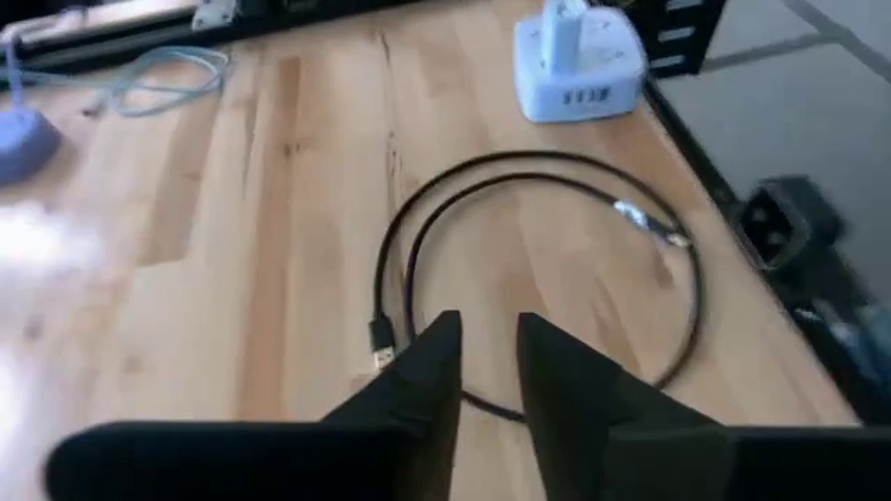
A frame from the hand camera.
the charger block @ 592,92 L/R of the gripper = right
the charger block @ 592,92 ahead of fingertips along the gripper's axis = 0.296 meters
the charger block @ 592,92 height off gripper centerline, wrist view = up 0.054 meters
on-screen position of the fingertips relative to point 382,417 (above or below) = above
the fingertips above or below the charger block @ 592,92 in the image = below
